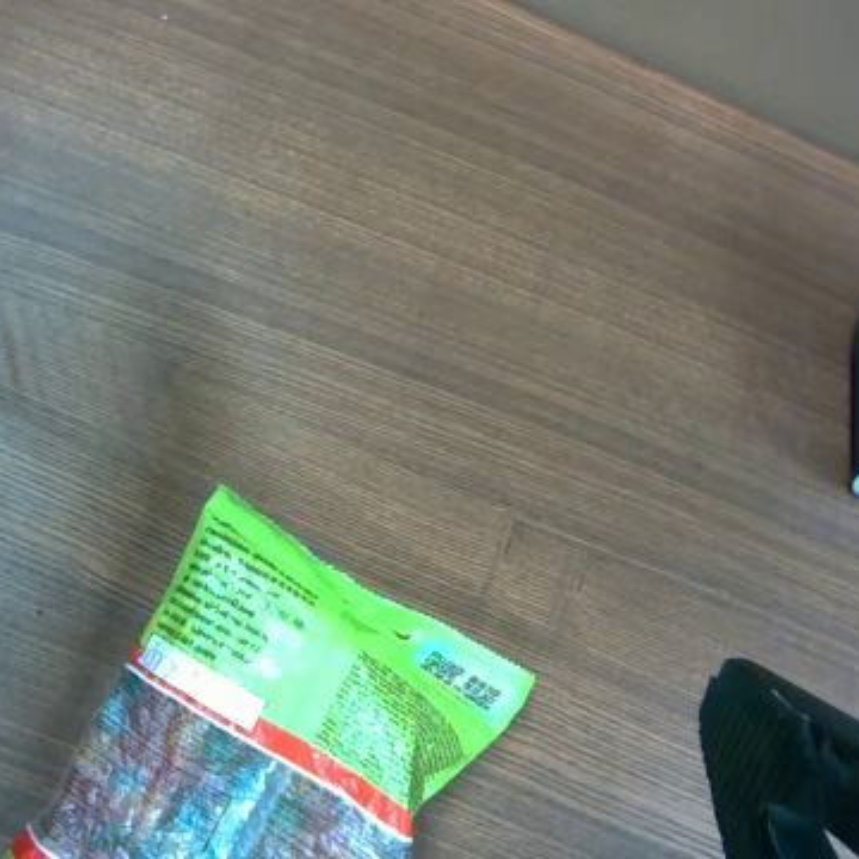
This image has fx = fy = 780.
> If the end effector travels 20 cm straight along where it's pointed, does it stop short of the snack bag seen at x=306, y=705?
No
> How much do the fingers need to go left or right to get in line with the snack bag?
Left 0.4 cm
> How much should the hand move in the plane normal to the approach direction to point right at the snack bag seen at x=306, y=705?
Left 0.4 cm and down 13.2 cm
